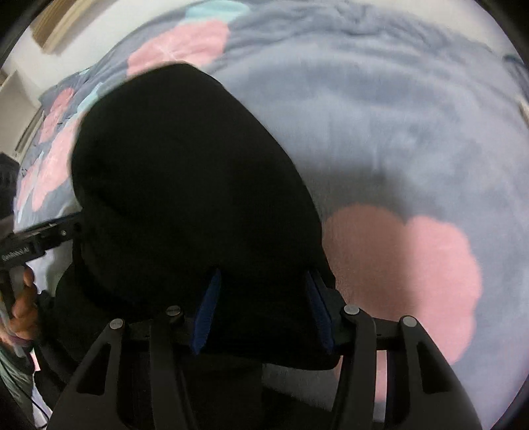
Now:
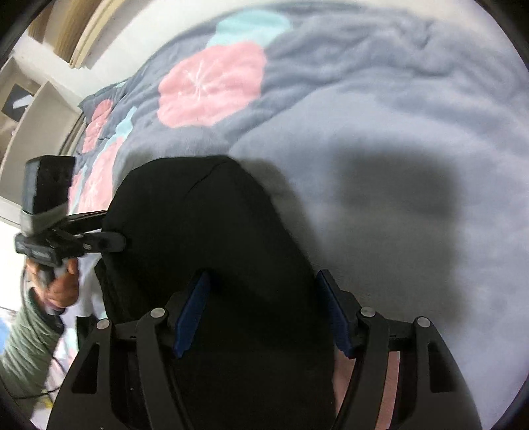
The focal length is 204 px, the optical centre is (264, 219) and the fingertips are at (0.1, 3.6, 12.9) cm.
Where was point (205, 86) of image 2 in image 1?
[173, 53]
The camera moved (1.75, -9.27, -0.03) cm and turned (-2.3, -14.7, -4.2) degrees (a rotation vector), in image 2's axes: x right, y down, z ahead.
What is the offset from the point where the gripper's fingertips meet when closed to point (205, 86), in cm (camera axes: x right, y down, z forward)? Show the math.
Same point in image 1: (173, 53)
Lens distortion: too large to triangulate
Depth ≈ 23.3 cm
Right of the camera ≈ -8.2 cm
Down from the camera ≈ -18.8 cm
From the fingertips = (right, down, depth) − fingertips = (-8.2, -18.8, 23.3) − (0.1, 3.6, 12.9) = (-8.3, -22.4, 10.4) cm
Between the fingers? no
